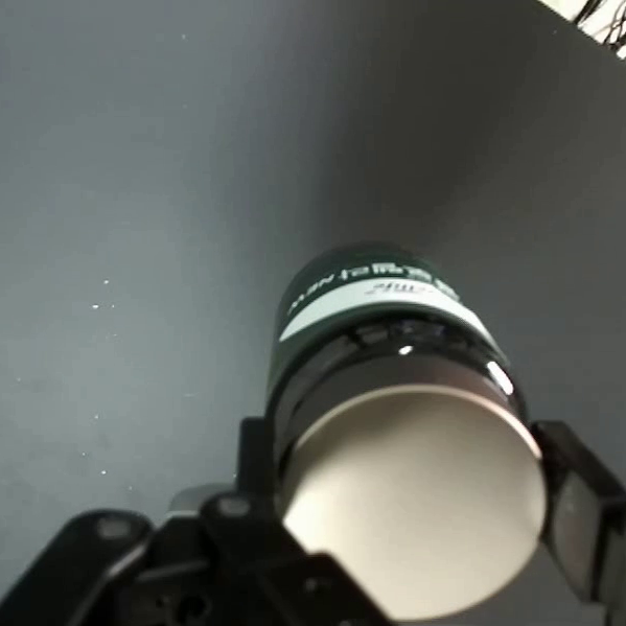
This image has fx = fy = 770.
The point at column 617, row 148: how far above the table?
around 0.0 cm
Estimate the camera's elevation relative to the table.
around 35.5 cm
